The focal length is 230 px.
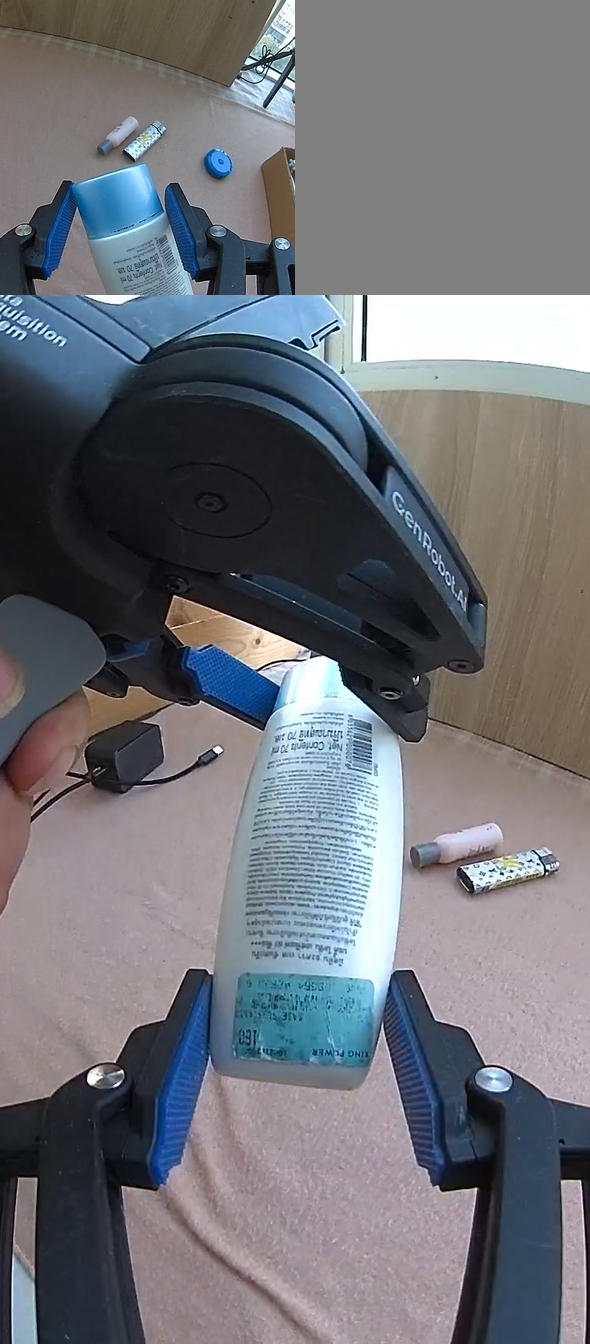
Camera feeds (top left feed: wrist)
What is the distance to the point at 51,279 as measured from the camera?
201 mm

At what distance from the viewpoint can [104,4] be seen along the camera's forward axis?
361 millimetres

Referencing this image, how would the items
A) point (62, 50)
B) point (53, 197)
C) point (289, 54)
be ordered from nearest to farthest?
point (53, 197) < point (62, 50) < point (289, 54)

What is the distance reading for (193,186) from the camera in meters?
0.328

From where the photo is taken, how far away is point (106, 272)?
9.6 cm

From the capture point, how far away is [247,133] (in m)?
0.440

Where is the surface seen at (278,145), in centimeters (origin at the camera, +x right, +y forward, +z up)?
(30.8, 46.5, -0.1)

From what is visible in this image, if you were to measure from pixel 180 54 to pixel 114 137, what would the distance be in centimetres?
26.0

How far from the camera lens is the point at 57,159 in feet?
0.902

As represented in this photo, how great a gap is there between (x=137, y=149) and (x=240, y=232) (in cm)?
20.8

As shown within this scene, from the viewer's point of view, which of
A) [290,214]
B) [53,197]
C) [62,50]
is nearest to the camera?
[53,197]

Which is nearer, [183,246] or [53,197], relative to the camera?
[183,246]

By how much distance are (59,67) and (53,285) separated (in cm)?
34.1

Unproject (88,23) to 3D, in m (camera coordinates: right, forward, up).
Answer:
(-0.113, 0.387, 0.245)

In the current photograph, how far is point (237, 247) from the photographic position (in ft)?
0.233

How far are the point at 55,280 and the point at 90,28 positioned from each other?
1.420 feet

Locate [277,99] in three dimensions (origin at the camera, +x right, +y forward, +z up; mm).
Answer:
(392, 585, 130)

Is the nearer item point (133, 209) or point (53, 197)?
point (133, 209)

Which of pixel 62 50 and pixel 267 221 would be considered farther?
pixel 62 50

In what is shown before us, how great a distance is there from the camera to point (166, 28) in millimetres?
403

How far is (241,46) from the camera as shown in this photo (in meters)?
0.430

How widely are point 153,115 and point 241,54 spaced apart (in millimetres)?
265

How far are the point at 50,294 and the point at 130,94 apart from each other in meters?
0.324
